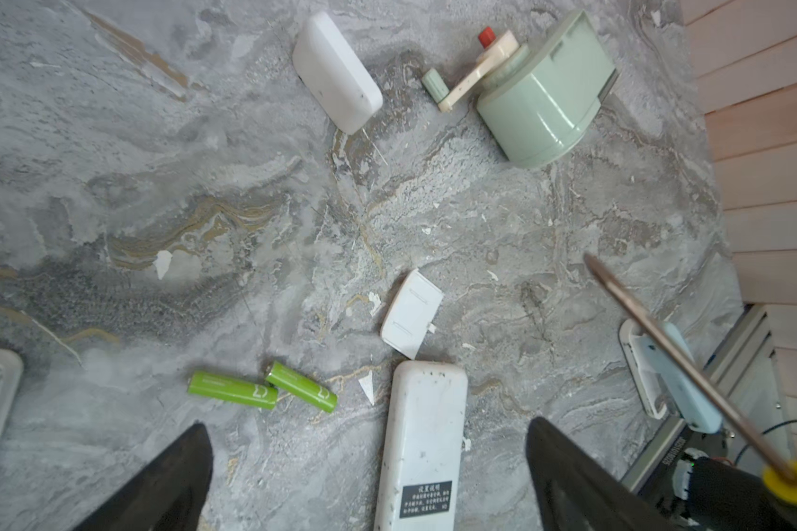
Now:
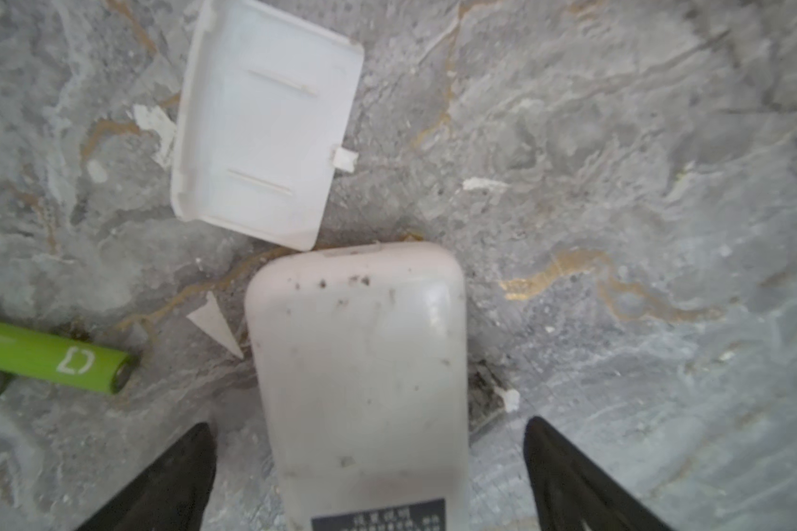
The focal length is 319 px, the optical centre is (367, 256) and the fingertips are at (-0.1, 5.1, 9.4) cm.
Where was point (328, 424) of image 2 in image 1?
[420, 435]
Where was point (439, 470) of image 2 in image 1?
[453, 465]
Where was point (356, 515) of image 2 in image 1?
[420, 486]
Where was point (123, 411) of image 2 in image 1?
[313, 427]
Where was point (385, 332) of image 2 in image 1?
[445, 397]
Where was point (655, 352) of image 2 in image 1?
[515, 428]
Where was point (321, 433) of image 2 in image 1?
[417, 439]
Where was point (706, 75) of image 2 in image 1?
[528, 324]
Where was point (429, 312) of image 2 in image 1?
[459, 391]
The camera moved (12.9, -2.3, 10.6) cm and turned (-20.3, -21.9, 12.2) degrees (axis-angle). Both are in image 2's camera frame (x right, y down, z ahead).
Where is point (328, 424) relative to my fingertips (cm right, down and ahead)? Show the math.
In image 1: (420, 435)
Lens distortion: small
Without the rotation = (420, 435) rotated by (20.3, 21.9, -12.2) degrees = (574, 294)
Shift in x = 574 - 328 = 246 px
Pixels from centre = 574 - 367 = 207 px
Depth = (focal length * move right - pixels from centre * move ahead) / shift = (319 * 12.9 - 207 * 10.6) / 246 = (4115.1 - 2194.2) / 246 = 1920.9 / 246 = 7.8 cm
Right of the camera ~ -0.9 cm
Down from the camera ~ 3.9 cm
From the fingertips = (right, down, depth) - fingertips = (-0.9, 3.9, 7.8) - (-0.1, 5.1, 9.4) = (-0.8, -1.2, -1.6) cm
Between the fingers? maybe
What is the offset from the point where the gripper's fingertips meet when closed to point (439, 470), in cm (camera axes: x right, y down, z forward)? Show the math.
In image 1: (453, 465)
Lens distortion: small
Without the rotation = (453, 465) rotated by (20.3, 21.9, -12.2) degrees = (616, 319)
Shift in x = 616 - 439 = 177 px
Pixels from centre = 616 - 367 = 249 px
Depth = (focal length * move right - pixels from centre * move ahead) / shift = (319 * 12.9 - 249 * 10.6) / 177 = (4115.1 - 2639.4) / 177 = 1475.7 / 177 = 8.3 cm
Right of the camera ~ 1.9 cm
Down from the camera ~ 5.3 cm
From the fingertips = (right, down, depth) - fingertips = (1.9, 5.3, 8.3) - (-0.1, 5.1, 9.4) = (2.0, 0.2, -1.1) cm
Between the fingers? yes
